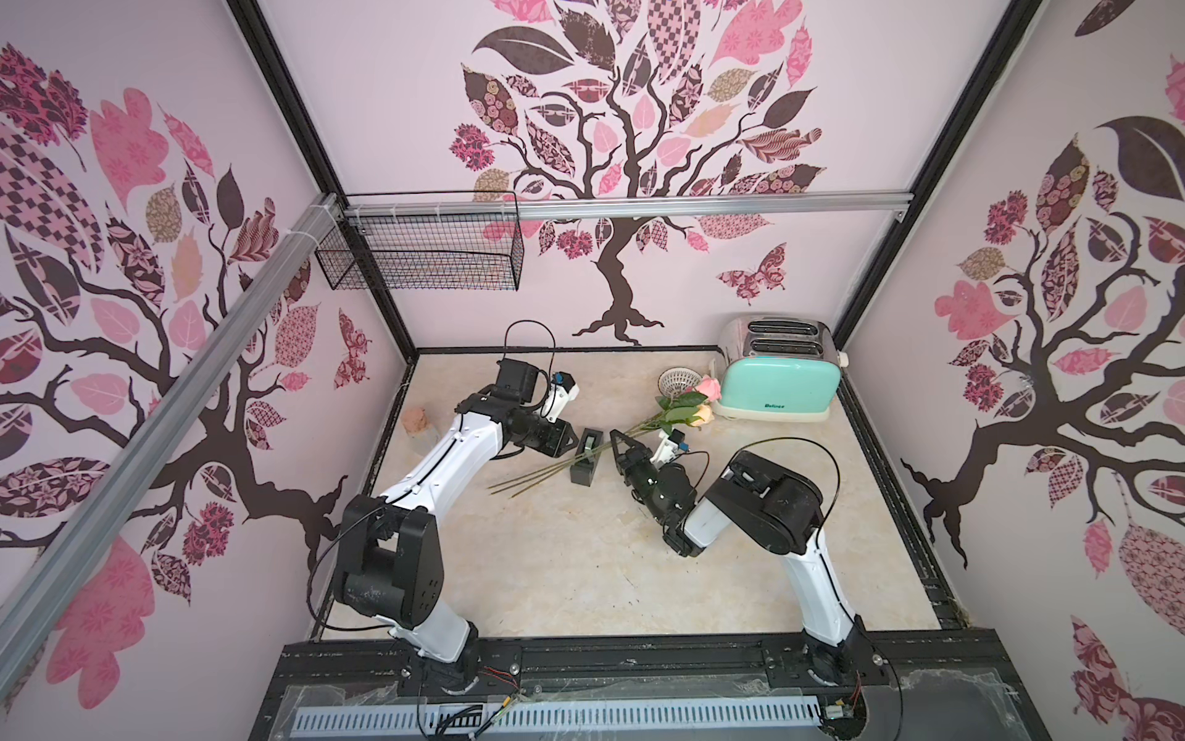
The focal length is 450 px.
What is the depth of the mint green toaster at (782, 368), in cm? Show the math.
Edges: (722, 368), (841, 368)
Real size ≈ 24.9 cm
Size in pixels = 841 − 722 = 119 px
Distance from the camera = focal length × real size ÷ size in pixels = 450 × 24.9 ÷ 119 = 94.2 cm
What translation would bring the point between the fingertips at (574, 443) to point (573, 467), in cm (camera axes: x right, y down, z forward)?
-0.6, 6.0, 7.6
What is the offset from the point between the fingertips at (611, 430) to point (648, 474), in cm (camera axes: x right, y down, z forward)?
6.8, 7.6, -7.5
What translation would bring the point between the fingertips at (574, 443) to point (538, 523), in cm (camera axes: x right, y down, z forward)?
-7.7, 17.2, 5.3
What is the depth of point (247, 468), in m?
0.716
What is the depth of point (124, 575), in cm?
52.6
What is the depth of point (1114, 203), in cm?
59.3
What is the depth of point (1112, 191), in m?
0.594
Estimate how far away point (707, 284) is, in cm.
113.8
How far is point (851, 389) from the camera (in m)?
1.212
